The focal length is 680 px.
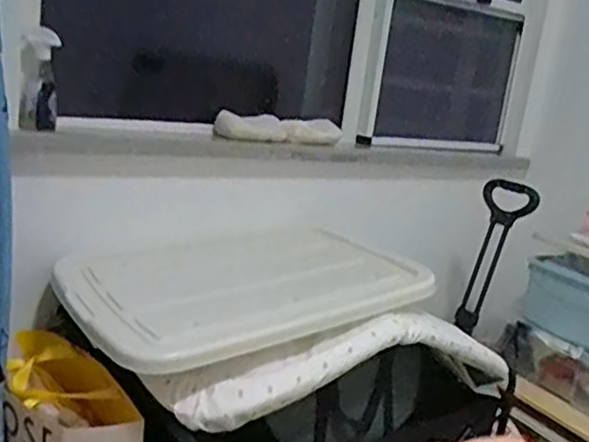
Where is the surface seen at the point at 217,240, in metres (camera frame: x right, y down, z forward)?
(-0.168, 0.042, 1.485)

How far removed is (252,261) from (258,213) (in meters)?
0.207

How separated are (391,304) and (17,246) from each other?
2.276 ft

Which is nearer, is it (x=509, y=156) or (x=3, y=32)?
(x=3, y=32)

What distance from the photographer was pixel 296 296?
4.204 feet

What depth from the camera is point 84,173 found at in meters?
1.299

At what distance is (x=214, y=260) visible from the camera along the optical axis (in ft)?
4.467

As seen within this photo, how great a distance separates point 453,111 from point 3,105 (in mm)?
1264

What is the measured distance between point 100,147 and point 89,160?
3.2 cm

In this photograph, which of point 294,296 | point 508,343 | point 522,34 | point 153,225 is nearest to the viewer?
point 294,296

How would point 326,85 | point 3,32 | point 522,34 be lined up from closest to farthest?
point 3,32
point 522,34
point 326,85

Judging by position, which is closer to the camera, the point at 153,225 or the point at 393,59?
the point at 153,225

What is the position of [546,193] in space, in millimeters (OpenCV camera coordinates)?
(758, -83, 2044)

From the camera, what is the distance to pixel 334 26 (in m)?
2.155

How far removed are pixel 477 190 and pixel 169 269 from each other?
104.6cm

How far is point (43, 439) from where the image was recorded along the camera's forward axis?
107.5 centimetres

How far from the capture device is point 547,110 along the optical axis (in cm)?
204.9

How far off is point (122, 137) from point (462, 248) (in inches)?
42.51

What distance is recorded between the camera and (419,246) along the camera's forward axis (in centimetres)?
193.4

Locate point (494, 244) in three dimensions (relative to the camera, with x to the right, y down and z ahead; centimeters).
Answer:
(51.0, 6.1, 173.5)

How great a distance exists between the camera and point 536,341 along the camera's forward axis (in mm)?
1734

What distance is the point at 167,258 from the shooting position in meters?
1.321

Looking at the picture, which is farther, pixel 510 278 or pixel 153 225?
pixel 510 278
